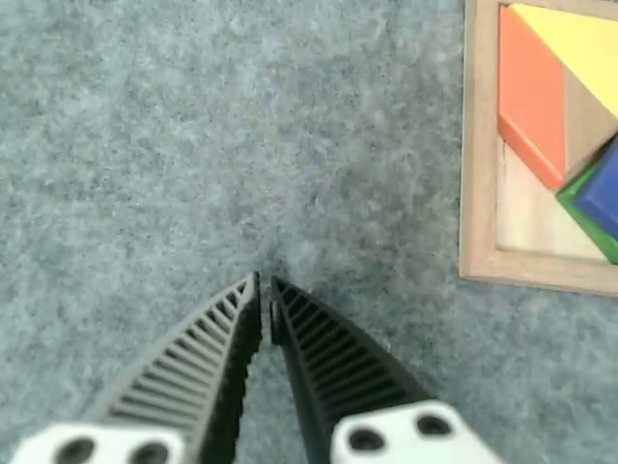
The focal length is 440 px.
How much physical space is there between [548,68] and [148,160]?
6.40 inches

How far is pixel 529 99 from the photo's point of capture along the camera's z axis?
173 mm

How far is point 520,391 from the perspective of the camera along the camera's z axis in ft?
0.497

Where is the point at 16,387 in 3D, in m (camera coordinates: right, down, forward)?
(-0.096, 0.054, 0.150)

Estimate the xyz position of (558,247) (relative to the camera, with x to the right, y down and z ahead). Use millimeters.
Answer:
(96, 8, 162)

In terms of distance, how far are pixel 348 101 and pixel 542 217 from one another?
3.42 inches

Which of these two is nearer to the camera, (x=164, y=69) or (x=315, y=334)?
(x=315, y=334)

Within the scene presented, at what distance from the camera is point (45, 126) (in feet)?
0.555

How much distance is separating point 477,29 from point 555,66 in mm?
34

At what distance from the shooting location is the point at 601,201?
154 millimetres

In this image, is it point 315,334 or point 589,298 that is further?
point 589,298

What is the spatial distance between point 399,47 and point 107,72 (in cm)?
12.0

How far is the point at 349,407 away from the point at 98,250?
116mm

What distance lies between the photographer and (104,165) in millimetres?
167

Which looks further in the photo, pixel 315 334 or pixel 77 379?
pixel 77 379

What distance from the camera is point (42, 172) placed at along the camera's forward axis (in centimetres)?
16.5

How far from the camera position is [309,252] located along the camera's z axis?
164mm

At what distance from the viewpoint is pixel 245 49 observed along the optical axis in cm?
17.9

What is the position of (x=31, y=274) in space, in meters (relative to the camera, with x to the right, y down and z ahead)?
(-0.095, 0.017, 0.156)

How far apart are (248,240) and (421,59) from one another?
0.105 m

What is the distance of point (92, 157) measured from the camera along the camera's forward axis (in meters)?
0.167
